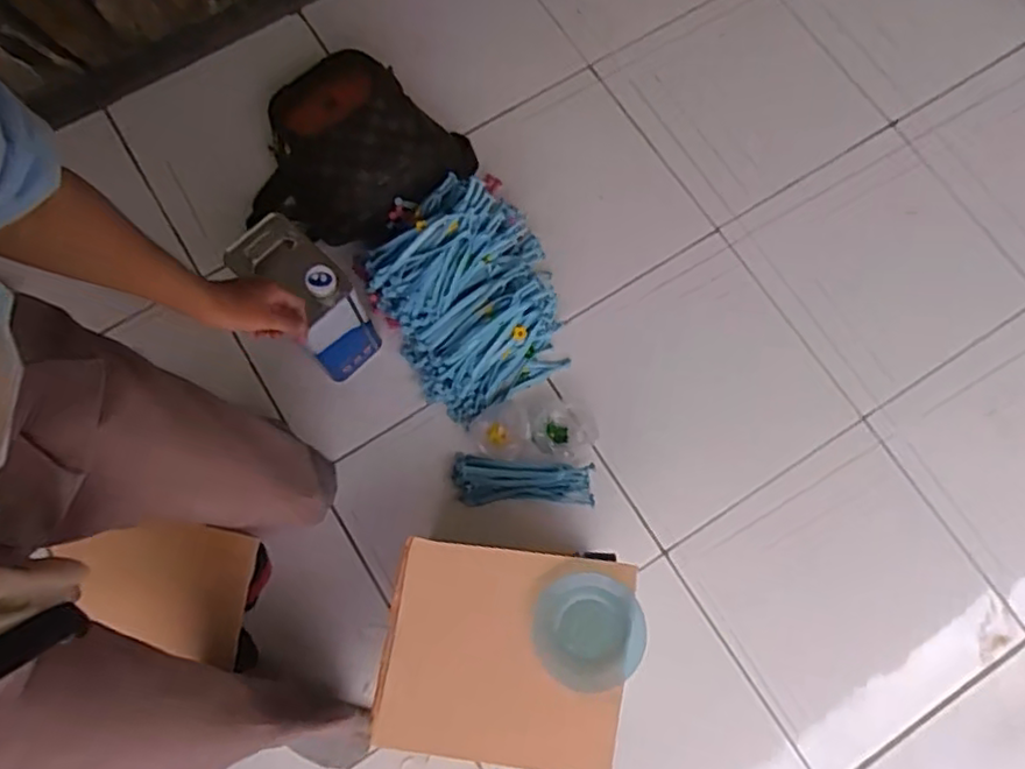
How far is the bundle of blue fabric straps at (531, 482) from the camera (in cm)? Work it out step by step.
Edges: (450, 478), (592, 492)
True size ~ 22.2 cm
Apparent size = sqrt((592 - 450)**2 + (492 - 478)**2) = 143 px
Focal length ~ 740 px
Depth = focal length * true size / apparent size = 740 * 22.2 / 143 = 114.9 cm
